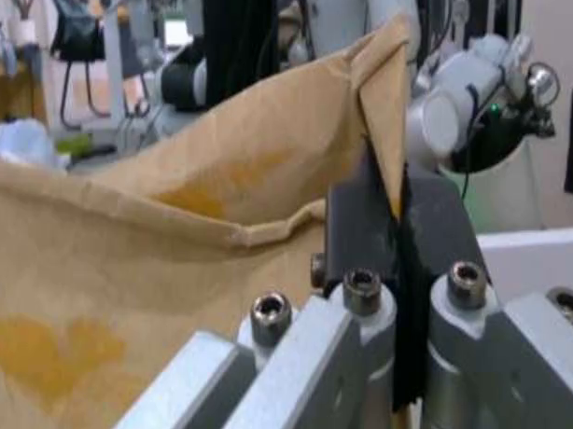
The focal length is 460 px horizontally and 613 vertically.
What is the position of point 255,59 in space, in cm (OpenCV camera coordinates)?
(-10.6, -41.8, 161.9)

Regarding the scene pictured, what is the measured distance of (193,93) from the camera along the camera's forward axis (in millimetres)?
1904

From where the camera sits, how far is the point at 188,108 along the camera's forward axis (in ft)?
6.344

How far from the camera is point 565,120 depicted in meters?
1.331

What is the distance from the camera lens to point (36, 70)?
7.154 ft

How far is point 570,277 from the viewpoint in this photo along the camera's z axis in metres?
0.491

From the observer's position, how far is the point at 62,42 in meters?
2.674

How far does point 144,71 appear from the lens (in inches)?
90.72

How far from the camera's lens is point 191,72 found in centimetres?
193.6
